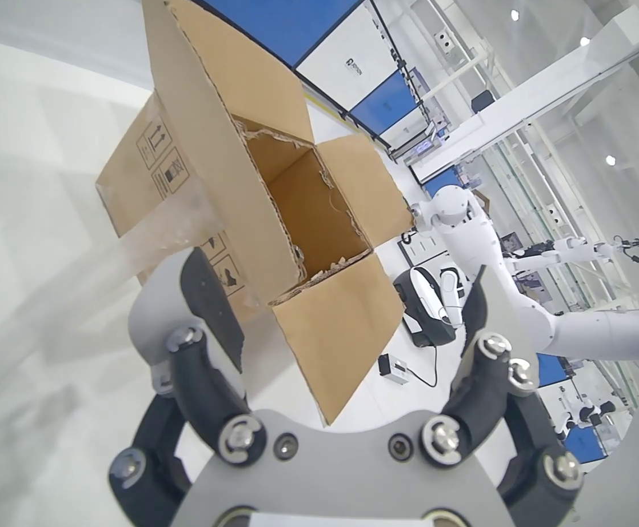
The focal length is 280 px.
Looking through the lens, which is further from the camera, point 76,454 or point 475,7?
point 475,7

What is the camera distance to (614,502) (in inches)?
10.48

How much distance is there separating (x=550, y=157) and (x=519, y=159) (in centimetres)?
63.2

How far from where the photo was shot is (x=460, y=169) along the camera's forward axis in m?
6.189

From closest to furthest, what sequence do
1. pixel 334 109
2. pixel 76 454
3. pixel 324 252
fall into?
pixel 76 454, pixel 324 252, pixel 334 109

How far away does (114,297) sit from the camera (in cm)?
31.0

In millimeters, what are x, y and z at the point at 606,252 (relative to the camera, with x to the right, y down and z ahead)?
(1773, -63, 1458)

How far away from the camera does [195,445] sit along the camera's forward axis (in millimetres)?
301

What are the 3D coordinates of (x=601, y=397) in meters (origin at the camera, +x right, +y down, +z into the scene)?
(5.454, 2.649, 4.551)

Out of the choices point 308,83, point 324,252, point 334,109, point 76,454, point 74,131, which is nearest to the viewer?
point 76,454

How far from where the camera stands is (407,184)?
541.2 cm

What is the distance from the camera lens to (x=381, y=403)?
63.15 inches

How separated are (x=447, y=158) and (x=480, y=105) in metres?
1.271

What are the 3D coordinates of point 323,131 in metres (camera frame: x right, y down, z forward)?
(0.048, -1.528, 3.093)

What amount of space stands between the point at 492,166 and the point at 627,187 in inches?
107.71

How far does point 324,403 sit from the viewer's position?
25.0 centimetres

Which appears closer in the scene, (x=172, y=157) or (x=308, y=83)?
(x=172, y=157)

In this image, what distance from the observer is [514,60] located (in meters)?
4.852

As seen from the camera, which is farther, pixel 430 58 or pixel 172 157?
pixel 430 58

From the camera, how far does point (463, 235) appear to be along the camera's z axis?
0.582 metres

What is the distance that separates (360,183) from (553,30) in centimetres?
725.0

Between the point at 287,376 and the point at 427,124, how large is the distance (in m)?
6.173

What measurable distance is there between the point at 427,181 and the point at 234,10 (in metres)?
5.414
